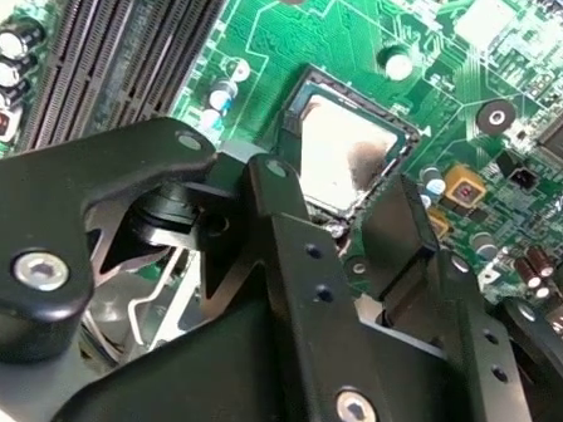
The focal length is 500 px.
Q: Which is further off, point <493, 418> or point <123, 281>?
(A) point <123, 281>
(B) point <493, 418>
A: (A) point <123, 281>
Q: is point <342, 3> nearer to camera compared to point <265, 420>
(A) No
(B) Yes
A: (A) No
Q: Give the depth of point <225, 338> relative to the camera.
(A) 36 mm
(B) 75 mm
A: (B) 75 mm
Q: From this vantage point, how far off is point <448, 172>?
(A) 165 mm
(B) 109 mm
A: (A) 165 mm
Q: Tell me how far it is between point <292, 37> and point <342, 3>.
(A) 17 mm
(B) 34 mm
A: (A) 17 mm
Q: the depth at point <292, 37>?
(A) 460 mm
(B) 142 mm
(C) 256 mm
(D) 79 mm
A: (B) 142 mm
